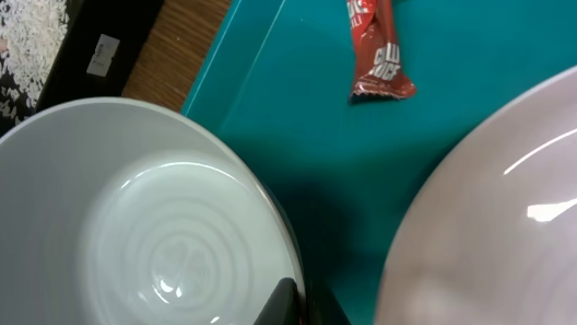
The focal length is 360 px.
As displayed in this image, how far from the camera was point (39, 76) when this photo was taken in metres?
0.251

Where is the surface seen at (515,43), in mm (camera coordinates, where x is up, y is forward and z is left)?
(43, 125, -82)

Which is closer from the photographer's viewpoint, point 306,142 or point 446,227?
point 446,227

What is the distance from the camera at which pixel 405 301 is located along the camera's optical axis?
12.3 centimetres

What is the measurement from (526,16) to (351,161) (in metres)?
0.082

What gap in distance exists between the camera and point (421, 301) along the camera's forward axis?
12.4cm

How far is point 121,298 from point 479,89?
0.518ft

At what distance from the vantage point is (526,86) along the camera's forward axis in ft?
0.400

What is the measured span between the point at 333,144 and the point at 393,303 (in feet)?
0.220

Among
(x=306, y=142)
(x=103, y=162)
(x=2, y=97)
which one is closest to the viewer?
(x=103, y=162)

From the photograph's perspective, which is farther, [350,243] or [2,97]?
[2,97]

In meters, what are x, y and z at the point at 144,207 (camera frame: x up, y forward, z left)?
(-0.017, 0.137, 0.055)

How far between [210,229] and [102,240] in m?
0.043

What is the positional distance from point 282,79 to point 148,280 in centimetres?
10.3

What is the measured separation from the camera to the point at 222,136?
0.589 feet

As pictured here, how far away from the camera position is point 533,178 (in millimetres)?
114

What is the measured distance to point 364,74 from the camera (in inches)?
5.30

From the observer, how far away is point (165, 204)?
13.6cm

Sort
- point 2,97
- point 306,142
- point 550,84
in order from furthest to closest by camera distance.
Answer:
1. point 2,97
2. point 306,142
3. point 550,84

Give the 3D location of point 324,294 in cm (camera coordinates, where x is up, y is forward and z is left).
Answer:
(-3.0, 8.0, -0.8)

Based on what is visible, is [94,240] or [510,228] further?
[94,240]

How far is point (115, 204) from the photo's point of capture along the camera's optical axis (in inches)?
5.39

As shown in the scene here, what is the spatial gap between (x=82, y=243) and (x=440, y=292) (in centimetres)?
13.4
